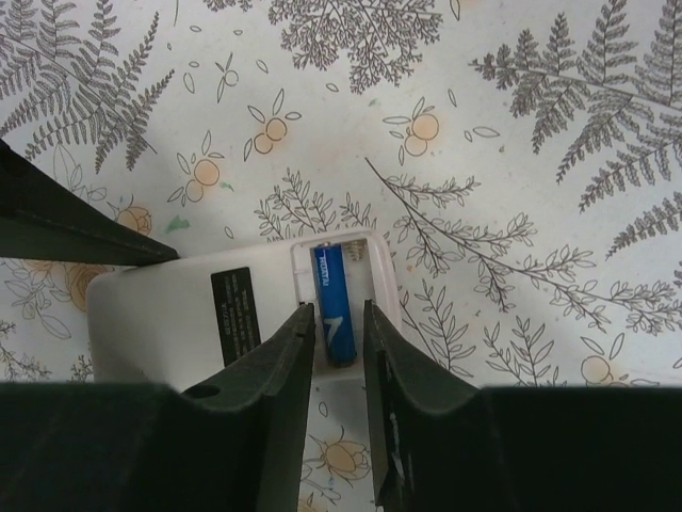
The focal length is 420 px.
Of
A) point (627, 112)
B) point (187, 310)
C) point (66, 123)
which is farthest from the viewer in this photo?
point (66, 123)

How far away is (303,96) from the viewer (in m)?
0.170

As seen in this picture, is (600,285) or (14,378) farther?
(14,378)

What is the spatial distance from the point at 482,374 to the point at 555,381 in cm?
2.5

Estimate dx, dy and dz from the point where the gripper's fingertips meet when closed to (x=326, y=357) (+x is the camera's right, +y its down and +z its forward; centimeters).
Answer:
(-0.4, 1.7, 0.6)

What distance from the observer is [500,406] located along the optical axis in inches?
1.32

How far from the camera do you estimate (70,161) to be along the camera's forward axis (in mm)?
202

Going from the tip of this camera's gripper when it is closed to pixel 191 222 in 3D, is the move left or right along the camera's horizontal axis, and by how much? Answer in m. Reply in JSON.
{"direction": "left", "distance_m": 0.065}

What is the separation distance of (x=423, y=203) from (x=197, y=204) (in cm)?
9.8

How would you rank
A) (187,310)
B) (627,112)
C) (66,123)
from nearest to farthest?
(627,112)
(187,310)
(66,123)

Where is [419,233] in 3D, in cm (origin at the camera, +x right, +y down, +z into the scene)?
(2.9, -1.0, 15.8)

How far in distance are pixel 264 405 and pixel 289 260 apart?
9.5 cm

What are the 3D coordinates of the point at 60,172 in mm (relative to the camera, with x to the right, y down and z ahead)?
(-139, -43, 204)

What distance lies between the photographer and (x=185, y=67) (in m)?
0.184

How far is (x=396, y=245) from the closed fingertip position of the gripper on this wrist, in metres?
0.035

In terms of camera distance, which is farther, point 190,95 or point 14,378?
point 14,378

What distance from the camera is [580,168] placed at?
0.143 metres

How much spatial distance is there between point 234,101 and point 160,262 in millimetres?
75

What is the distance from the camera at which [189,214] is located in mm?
185

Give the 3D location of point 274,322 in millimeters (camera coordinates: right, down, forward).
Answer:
(-25, 23, 156)

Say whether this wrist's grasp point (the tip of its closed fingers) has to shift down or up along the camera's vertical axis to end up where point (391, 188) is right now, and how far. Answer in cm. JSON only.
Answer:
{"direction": "up", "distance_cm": 4.7}

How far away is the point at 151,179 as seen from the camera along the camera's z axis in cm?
19.0

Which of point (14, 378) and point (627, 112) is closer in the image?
point (627, 112)

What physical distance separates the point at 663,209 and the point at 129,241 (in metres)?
0.186

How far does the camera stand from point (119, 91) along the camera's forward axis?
194 mm

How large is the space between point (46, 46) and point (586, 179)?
0.251 meters

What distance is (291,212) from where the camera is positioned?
0.172m
